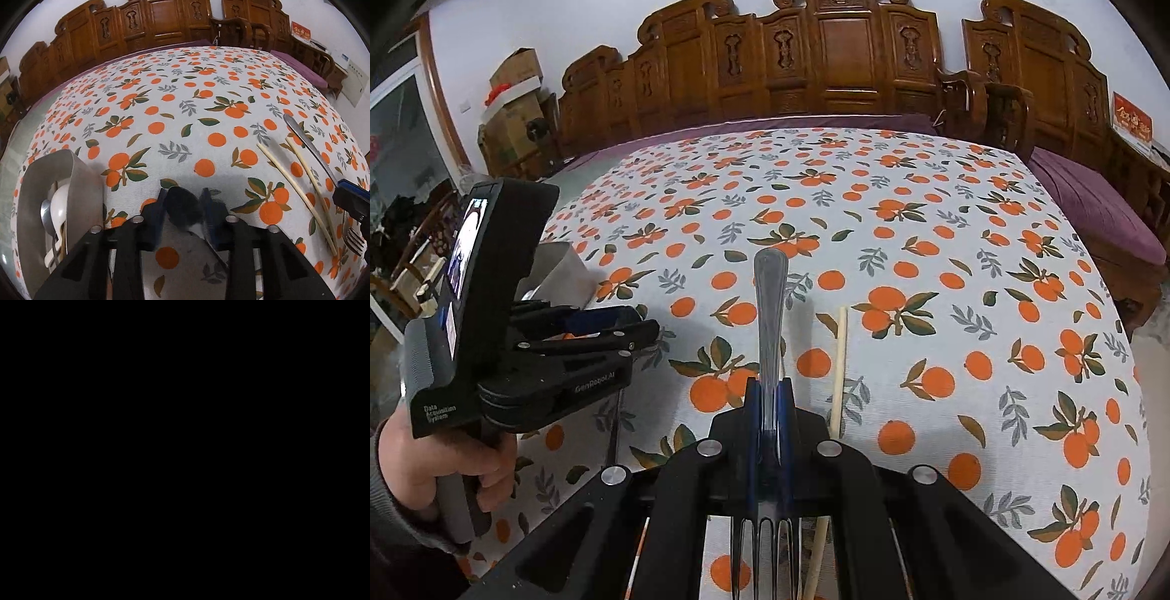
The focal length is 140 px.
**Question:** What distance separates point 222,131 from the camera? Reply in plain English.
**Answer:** Along the camera's viewing axis, point 222,131 is 17.0 centimeters out.

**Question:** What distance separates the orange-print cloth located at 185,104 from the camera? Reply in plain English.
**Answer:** Along the camera's viewing axis, the orange-print cloth located at 185,104 is 20.3 centimeters out.

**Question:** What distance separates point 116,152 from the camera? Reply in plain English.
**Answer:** Along the camera's viewing axis, point 116,152 is 16.4 centimeters out.

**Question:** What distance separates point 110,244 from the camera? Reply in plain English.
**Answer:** Along the camera's viewing axis, point 110,244 is 6.3 centimeters out.

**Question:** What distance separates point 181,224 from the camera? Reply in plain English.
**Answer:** Along the camera's viewing axis, point 181,224 is 11.6 centimeters out.

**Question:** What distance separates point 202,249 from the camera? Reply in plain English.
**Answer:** Along the camera's viewing axis, point 202,249 is 10.3 centimeters out.

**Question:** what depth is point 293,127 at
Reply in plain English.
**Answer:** From the look of it, point 293,127 is 9.5 centimeters from the camera.

